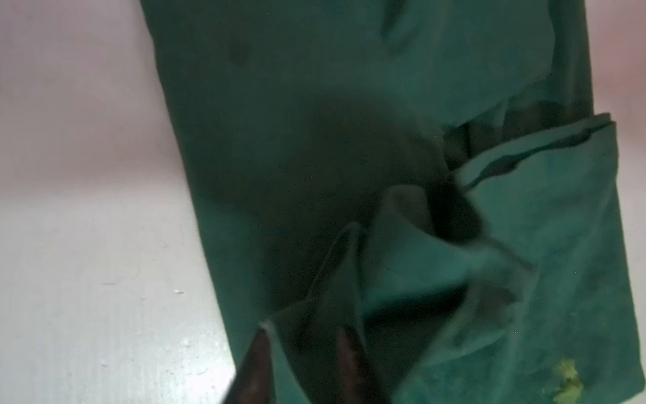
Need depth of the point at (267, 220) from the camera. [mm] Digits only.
156
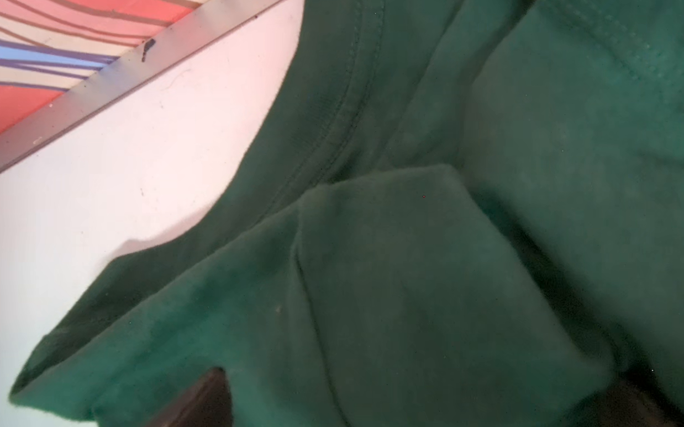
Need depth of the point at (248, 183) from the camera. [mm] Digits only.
148
